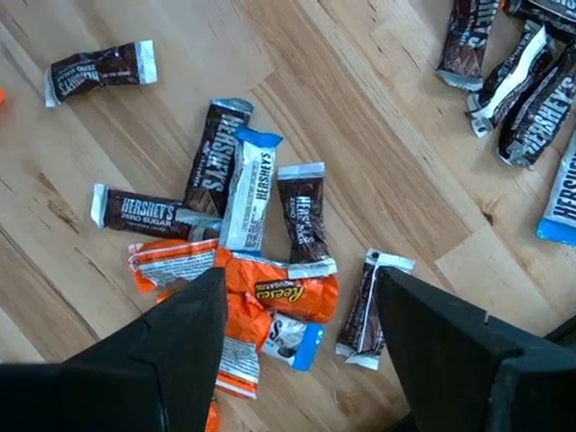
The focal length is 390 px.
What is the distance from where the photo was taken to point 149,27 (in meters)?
0.260

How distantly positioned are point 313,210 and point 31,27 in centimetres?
23.2

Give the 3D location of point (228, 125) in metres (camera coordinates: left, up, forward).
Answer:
(0.039, 0.059, 0.254)

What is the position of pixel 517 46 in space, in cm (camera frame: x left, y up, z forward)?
(-14.5, 10.8, 25.2)

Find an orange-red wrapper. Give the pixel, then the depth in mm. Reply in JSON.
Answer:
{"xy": [281, 292], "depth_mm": 255}

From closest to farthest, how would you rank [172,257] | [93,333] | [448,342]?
[448,342], [172,257], [93,333]

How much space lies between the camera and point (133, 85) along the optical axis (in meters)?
0.262

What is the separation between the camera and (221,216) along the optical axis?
25.8 centimetres

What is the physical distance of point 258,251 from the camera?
261 millimetres

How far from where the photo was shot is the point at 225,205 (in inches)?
10.11

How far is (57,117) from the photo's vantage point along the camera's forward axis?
0.864ft

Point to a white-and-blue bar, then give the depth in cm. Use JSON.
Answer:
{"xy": [249, 193], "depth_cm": 25.0}

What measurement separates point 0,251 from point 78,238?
5.9cm

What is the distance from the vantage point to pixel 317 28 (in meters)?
0.261

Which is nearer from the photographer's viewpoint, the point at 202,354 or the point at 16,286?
the point at 202,354

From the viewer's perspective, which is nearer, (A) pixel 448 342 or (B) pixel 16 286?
(A) pixel 448 342

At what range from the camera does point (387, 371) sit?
0.911 ft

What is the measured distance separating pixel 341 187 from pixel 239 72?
0.342 ft

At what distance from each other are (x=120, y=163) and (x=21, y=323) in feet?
0.457
